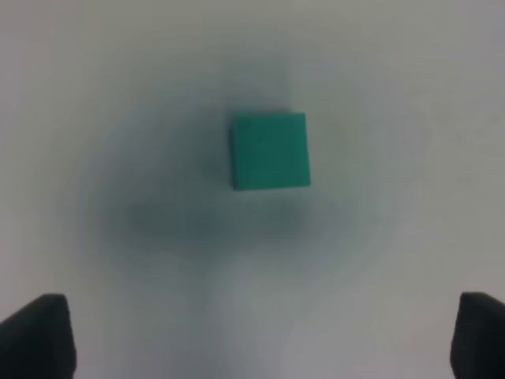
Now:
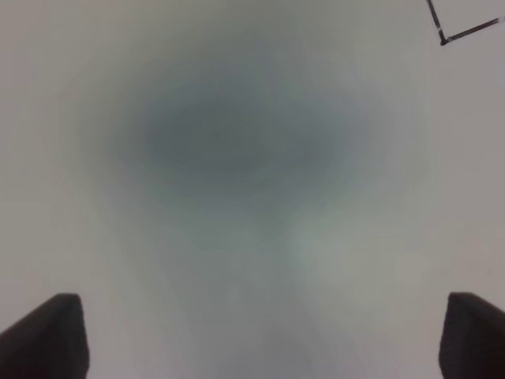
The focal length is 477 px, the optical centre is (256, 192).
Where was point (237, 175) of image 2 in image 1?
out of view
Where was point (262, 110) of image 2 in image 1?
out of view
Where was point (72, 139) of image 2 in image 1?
out of view
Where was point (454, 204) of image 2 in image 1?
[410, 53]
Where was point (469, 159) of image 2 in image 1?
[432, 11]
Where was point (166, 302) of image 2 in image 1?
[86, 89]
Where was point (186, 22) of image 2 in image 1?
out of view
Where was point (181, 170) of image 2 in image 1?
out of view
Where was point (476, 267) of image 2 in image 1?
[420, 123]
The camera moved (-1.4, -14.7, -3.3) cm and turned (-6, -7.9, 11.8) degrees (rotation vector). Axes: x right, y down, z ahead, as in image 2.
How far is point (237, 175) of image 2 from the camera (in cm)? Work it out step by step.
In image 1: out of view, so can't triangulate
Depth by eye ≈ 31.2 cm
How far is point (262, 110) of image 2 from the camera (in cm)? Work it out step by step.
In image 1: out of view, so can't triangulate
Depth by eye ≈ 30.7 cm
